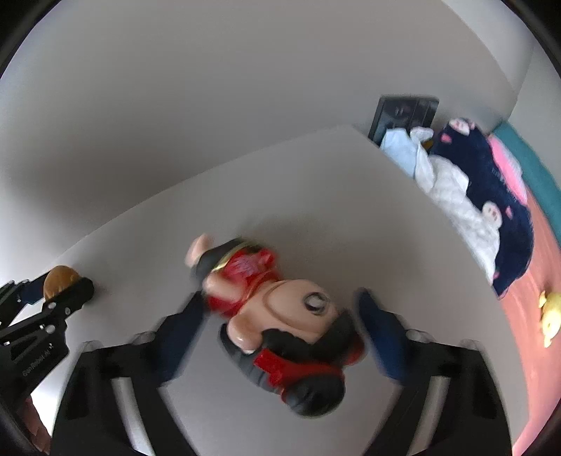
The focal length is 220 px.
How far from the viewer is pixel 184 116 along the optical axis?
13.8 centimetres

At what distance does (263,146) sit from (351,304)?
164 millimetres

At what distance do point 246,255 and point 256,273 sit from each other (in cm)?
1.0

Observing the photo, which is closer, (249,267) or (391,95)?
(249,267)

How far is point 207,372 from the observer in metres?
0.102

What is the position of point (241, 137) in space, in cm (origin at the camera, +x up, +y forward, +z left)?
(9.1, 18.3, 3.6)

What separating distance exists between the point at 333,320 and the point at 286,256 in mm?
66

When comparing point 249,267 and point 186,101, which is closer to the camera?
point 249,267

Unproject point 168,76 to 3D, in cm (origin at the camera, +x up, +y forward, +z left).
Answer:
(11.2, 10.4, 7.7)

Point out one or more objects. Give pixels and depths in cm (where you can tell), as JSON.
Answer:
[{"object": "dark panel", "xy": [403, 112], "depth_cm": 23.3}, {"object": "yellow toy", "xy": [551, 316]}]

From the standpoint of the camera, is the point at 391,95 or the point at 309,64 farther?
the point at 391,95

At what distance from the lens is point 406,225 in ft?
0.502

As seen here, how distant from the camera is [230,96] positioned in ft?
0.472

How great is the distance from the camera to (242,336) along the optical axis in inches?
2.69

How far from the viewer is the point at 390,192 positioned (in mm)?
169

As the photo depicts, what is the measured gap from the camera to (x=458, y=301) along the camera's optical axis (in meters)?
0.120

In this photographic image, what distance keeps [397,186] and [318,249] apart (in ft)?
0.339

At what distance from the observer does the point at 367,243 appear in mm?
144
